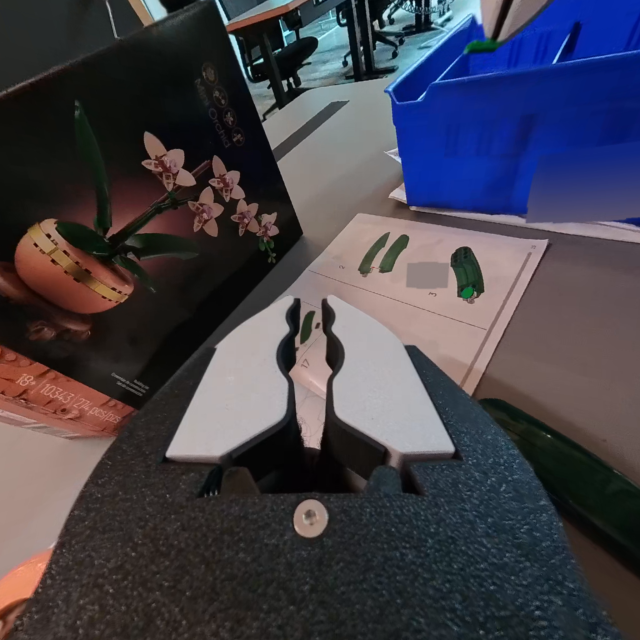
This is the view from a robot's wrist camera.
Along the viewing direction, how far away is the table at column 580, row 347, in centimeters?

17.7

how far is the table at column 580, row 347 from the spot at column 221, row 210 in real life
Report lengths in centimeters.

26.6

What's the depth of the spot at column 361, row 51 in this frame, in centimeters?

273.2

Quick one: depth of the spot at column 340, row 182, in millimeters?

378

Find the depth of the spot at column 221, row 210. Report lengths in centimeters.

23.4

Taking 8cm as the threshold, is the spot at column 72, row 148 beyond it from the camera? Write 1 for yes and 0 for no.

1

